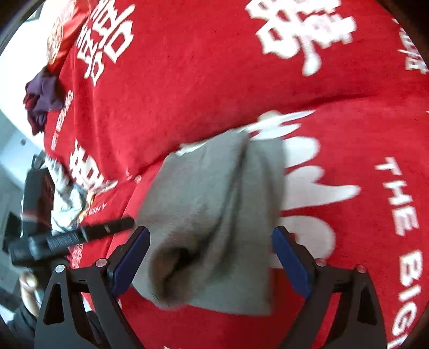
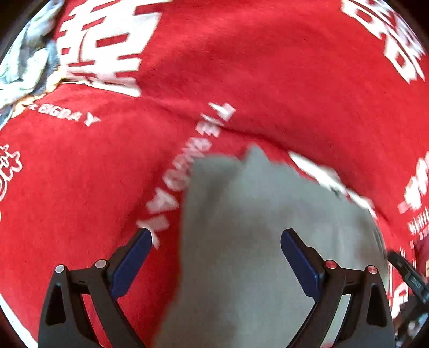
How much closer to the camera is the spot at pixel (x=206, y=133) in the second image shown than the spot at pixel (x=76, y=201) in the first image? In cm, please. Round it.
36cm

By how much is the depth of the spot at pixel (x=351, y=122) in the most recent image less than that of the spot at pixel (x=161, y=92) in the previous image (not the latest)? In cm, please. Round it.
8cm

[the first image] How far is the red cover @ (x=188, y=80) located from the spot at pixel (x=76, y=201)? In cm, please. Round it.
around 85cm

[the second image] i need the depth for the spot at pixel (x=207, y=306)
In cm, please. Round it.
around 13cm

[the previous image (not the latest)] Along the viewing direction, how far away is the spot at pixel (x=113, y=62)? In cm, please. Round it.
around 26cm

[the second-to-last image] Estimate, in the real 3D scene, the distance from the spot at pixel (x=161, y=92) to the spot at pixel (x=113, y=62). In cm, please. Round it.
around 17cm

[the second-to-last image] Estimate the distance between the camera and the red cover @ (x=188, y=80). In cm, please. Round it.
around 24cm

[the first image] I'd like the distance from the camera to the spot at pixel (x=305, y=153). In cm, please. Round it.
around 20cm

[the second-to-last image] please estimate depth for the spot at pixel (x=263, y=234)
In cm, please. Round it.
around 16cm

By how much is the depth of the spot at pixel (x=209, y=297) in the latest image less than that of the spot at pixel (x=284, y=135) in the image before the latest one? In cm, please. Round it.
12cm

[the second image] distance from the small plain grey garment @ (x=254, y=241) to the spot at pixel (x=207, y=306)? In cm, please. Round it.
around 9cm

